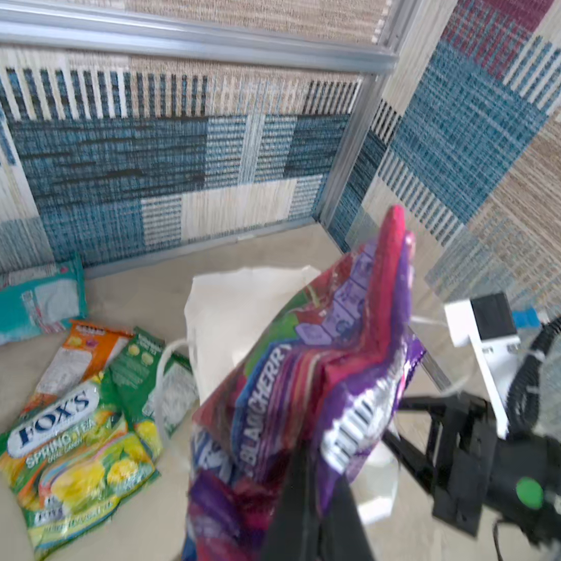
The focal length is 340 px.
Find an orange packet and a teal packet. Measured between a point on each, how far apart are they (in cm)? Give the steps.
Orange packet: pixel (94, 343), depth ≈ 49.9 cm
Teal packet: pixel (26, 303), depth ≈ 49.0 cm
Gap in the image plane ≈ 10.7 cm
Depth gap = 49.9 − 49.0 = 0.9 cm
Straight-line distance = √(gap in the image plane² + depth gap²) = √(10.7² + 0.9²) = 10.7 cm
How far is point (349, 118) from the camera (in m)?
0.726
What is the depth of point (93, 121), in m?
0.458
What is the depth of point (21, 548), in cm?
37.4
